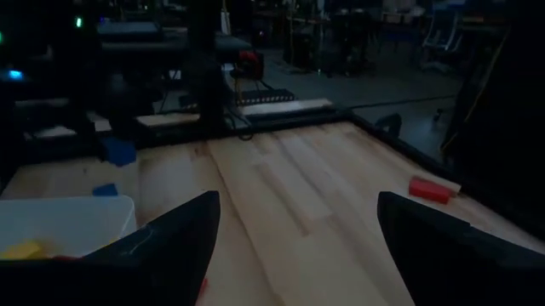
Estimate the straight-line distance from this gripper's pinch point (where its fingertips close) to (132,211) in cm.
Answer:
24.6

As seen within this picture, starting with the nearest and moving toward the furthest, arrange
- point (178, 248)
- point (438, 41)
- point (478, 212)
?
point (178, 248) < point (478, 212) < point (438, 41)

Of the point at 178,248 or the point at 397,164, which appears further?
the point at 397,164

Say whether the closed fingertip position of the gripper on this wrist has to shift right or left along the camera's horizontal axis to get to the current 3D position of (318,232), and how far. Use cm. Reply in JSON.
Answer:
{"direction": "right", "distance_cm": 5.0}

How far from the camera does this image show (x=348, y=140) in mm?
652

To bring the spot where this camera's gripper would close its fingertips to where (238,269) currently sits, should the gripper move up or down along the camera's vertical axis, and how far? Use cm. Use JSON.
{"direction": "down", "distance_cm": 12.0}

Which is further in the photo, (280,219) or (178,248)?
(280,219)

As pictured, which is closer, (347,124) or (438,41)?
(347,124)

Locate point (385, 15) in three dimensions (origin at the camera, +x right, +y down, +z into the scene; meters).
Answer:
(1.889, -2.377, 4.712)

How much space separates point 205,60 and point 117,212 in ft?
1.161

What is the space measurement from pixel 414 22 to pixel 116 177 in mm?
5648

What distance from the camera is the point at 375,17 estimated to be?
465.8cm

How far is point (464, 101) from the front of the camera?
2.439 metres

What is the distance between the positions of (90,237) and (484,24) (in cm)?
342.6

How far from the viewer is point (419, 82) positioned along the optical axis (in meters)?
4.642

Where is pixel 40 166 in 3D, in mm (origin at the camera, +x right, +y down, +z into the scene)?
(-431, 22, 504)

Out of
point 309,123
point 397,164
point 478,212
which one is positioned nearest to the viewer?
point 478,212

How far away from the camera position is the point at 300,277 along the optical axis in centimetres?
32.6

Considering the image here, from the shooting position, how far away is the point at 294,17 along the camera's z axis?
489.6 cm

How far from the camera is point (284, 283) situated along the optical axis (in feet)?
1.044

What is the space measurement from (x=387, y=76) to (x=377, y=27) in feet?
2.770

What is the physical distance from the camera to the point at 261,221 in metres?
0.405

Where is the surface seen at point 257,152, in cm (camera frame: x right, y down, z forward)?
(-3.6, -0.4, 58.3)

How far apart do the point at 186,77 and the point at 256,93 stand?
3042 mm

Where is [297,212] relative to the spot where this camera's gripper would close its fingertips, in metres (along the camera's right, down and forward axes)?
(0.024, 0.070, 0.318)

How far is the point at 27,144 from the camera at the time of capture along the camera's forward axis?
52.4 centimetres

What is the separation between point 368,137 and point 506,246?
2.095 ft
